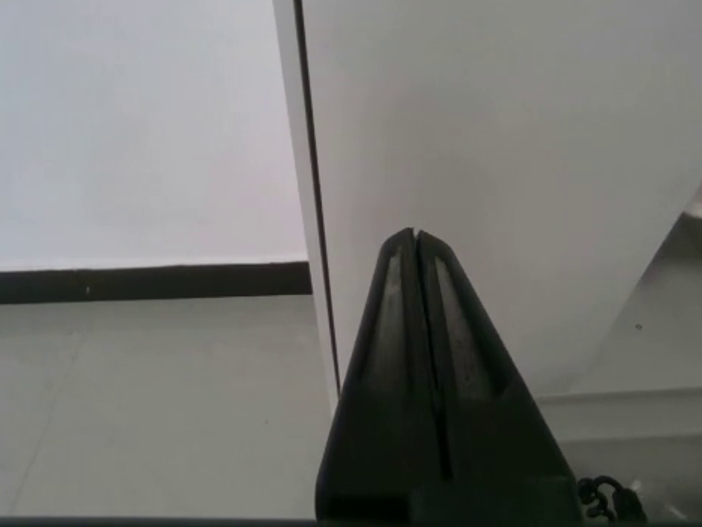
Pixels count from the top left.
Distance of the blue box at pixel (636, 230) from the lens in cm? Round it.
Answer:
I can't see the blue box here.
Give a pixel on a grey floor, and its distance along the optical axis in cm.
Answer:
(92, 412), 76 centimetres
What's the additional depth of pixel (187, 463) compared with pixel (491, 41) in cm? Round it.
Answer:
I'd say 45 centimetres.
